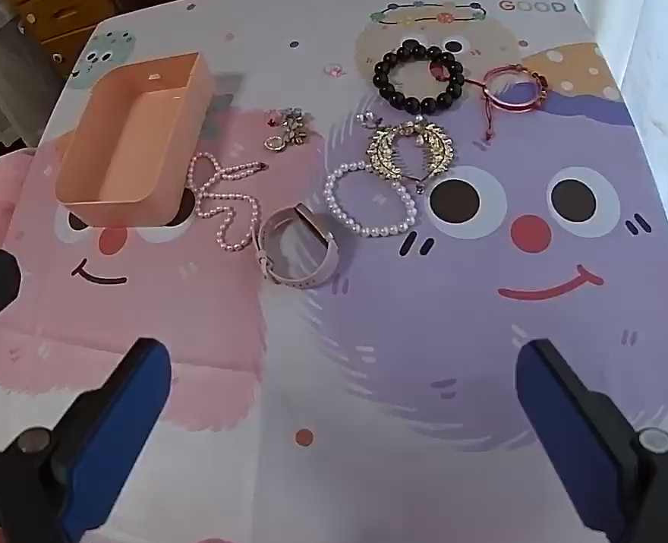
Q1. Seen from the camera, which is farther off, the spot at pixel (x=439, y=394) or the spot at pixel (x=359, y=179)?
A1. The spot at pixel (x=359, y=179).

Q2. Please give distance of the spot at pixel (x=359, y=179) from the spot at pixel (x=205, y=214).
A2. 5.3 in.

Q3. Kindly provide the distance between the spot at pixel (x=55, y=413) and the spot at pixel (x=36, y=17).
A3. 47.1 in.

Q4. Find the distance between the spot at pixel (x=55, y=413) and the camera.
A4. 13.5 in.

Q5. Estimate, in the real 3D scene, the distance from the spot at pixel (x=439, y=394) to the spot at pixel (x=584, y=108).
A5. 11.4 in.

Q6. Is the spot at pixel (x=205, y=214) in front of the spot at pixel (x=36, y=17), as seen from the camera? True or false?
A6. True.

